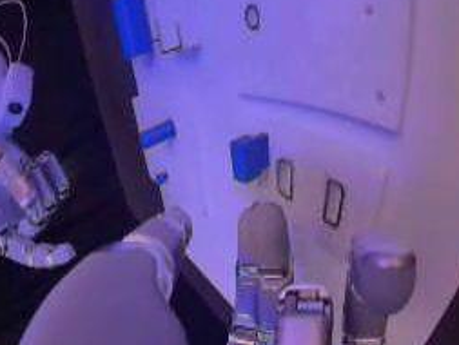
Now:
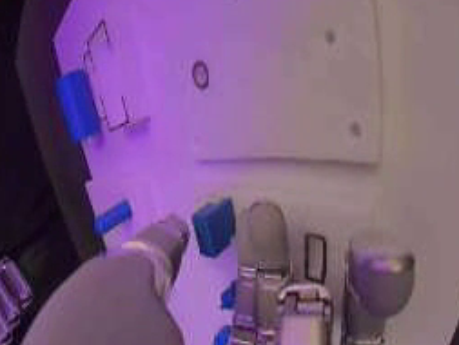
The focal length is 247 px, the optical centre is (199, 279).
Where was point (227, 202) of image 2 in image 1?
[264, 137]
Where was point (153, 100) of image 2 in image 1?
[205, 32]
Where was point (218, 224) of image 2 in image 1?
[253, 154]
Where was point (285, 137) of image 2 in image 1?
[320, 89]
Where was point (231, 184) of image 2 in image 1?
[269, 121]
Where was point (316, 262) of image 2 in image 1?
[333, 208]
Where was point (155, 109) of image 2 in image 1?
[207, 40]
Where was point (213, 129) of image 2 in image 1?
[257, 69]
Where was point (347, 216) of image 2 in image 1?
[365, 173]
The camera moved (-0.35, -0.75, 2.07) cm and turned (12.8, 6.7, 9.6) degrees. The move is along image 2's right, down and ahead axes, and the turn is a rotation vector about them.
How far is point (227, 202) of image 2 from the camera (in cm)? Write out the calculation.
Same point in image 1: (264, 137)
Lens distortion: too large to triangulate
Depth ≈ 14.2 cm
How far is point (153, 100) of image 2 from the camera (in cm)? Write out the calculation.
Same point in image 1: (205, 32)
Lens distortion: too large to triangulate
Depth ≈ 15.7 cm
